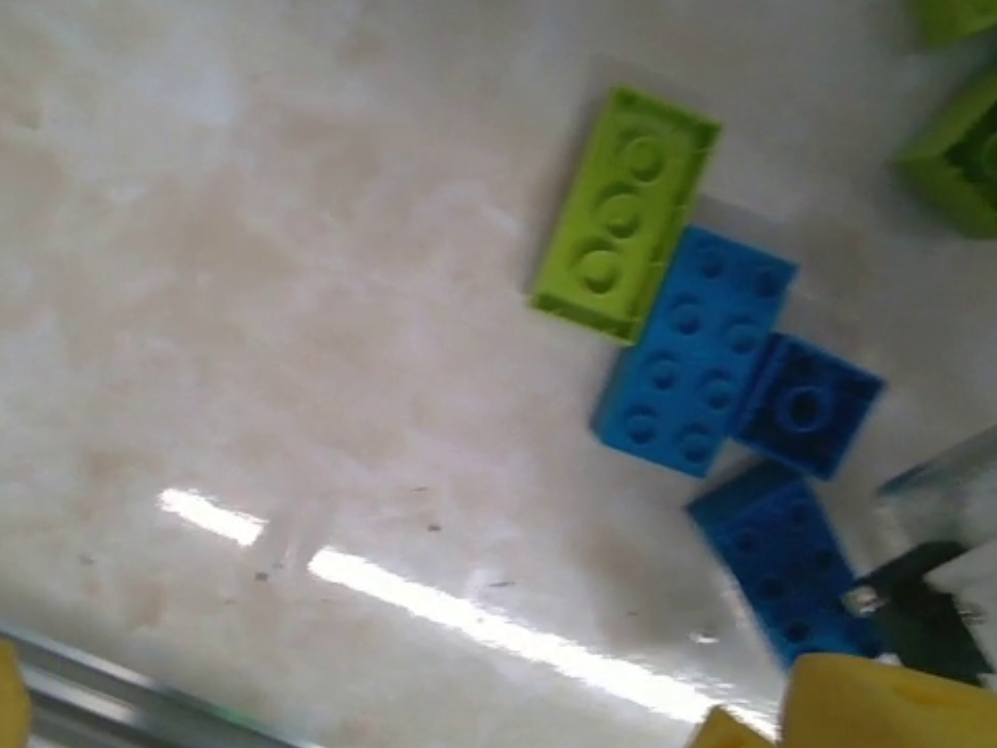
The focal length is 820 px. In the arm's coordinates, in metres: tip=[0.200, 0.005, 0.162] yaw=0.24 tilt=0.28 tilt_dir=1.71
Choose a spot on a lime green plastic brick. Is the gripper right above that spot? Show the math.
Lime green plastic brick: pixel (627, 208)
Spot straight below the gripper: (390, 415)
Gap right in the image ≈ 0.065 m
Gap up in the image ≈ 0.060 m
Image right, in the arm's axes = (cos(yaw), sin(yaw)) = (cos(0.24), sin(0.24)) = (0.971, 0.238)
Image up, in the arm's axes = (-sin(yaw), cos(yaw)) = (-0.238, 0.971)
Move = gap right × image right + gap up × image up = 0.065 × (0.971, 0.238) + 0.060 × (-0.238, 0.971) = (0.049, 0.074) m
Goal = tip + move = (0.200, 0.005) + (0.049, 0.074) = (0.249, 0.079) m
Distance to move = √(0.049² + 0.074²) = 0.089 m
Lined up (within 0.02 m)? 0.089 ≥ 0.02, so no
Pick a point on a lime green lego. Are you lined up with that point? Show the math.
Lime green lego: pixel (995, 156)
Spot straight below the gripper: (390, 415)
Gap right in the image ≈ 0.159 m
Gap up in the image ≈ 0.073 m
Image right, in the arm's axes = (cos(yaw), sin(yaw)) = (cos(0.24), sin(0.24)) = (0.971, 0.238)
Image up, in the arm's axes = (-sin(yaw), cos(yaw)) = (-0.238, 0.971)
Move = gap right × image right + gap up × image up = 0.159 × (0.971, 0.238) + 0.073 × (-0.238, 0.971) = (0.137, 0.109) m
Goal = tip + move = (0.200, 0.005) + (0.137, 0.109) = (0.337, 0.114) m
Distance to move = √(0.137² + 0.109²) = 0.175 m
Lined up (within 0.02 m)? 0.175 ≥ 0.02, so no
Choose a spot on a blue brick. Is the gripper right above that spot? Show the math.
Blue brick: pixel (676, 388)
Spot straight below the gripper: (390, 415)
Gap right in the image ≈ 0.077 m
Gap up in the image ≈ 0.012 m
Image right, in the arm's axes = (cos(yaw), sin(yaw)) = (cos(0.24), sin(0.24)) = (0.971, 0.238)
Image up, in the arm's axes = (-sin(yaw), cos(yaw)) = (-0.238, 0.971)
Move = gap right × image right + gap up × image up = 0.077 × (0.971, 0.238) + 0.012 × (-0.238, 0.971) = (0.072, 0.030) m
Goal = tip + move = (0.200, 0.005) + (0.072, 0.030) = (0.272, 0.035) m
Distance to move = √(0.072² + 0.030²) = 0.078 m
Lined up (within 0.02 m)? 0.078 ≥ 0.02, so no
